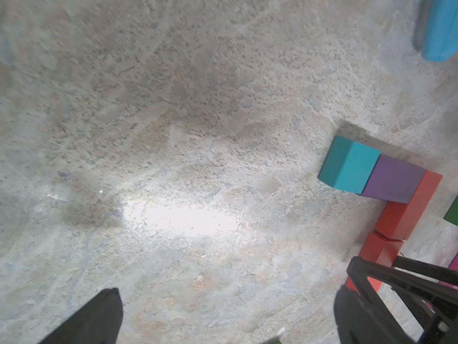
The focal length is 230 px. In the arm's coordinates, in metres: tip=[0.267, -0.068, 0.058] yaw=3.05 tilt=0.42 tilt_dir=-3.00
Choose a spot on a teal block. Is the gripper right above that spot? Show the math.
Teal block: pixel (349, 167)
Where the gripper would land: (198, 229)
Gap right in the image ≈ 0.093 m
Gap up in the image ≈ 0.027 m
Image right, in the arm's axes = (cos(yaw), sin(yaw)) = (cos(3.05), sin(3.05)) = (-0.996, 0.091)
Image up, in the arm's axes = (-sin(yaw), cos(yaw)) = (-0.091, -0.996)
Move = gap right · image right + gap up · image up = 0.093 · (-0.996, 0.091) + 0.027 · (-0.091, -0.996) = (-0.095, -0.018) m
Target = tip + move = (0.267, -0.068) + (-0.095, -0.018) = (0.172, -0.086) m
Distance to move = √((-0.095)² + (-0.018)²) = 0.097 m
Lined up (within 0.02 m)? 0.097 ≥ 0.02, so no
